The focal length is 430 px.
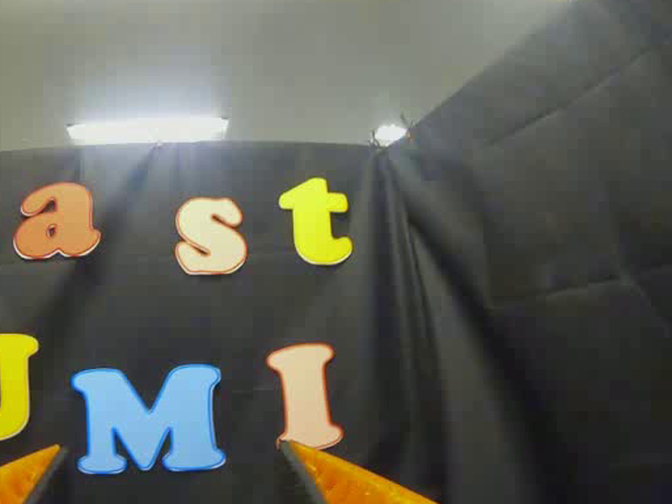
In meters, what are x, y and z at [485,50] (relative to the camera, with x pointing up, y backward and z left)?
(1.540, -2.516, -1.211)

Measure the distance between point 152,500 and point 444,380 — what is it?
2.530 feet

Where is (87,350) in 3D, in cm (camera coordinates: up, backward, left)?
(-25.8, -80.9, 55.1)

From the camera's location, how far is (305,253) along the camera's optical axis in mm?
1126

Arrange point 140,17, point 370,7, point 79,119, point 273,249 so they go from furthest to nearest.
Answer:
point 79,119
point 370,7
point 140,17
point 273,249

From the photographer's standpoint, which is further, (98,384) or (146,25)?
(146,25)

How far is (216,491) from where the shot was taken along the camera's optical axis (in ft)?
2.69

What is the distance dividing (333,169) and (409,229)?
306mm

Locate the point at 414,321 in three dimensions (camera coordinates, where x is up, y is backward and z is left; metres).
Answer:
(-0.202, -1.119, -0.221)

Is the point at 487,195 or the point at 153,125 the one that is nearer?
the point at 487,195

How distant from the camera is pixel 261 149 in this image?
1219mm

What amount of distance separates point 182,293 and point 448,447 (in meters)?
0.80

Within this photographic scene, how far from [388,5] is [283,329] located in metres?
2.21

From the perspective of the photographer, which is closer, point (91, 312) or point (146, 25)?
point (91, 312)

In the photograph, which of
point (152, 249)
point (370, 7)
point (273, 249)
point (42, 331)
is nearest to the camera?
point (42, 331)

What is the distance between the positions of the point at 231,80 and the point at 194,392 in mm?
2370

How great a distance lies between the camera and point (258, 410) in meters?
0.93

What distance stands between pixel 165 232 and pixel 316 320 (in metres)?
0.46

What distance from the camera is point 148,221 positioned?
3.234ft

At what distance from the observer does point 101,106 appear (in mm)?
2459

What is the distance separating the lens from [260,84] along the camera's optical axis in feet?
8.63

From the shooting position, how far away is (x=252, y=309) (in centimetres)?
101.2

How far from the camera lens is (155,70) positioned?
89.95 inches
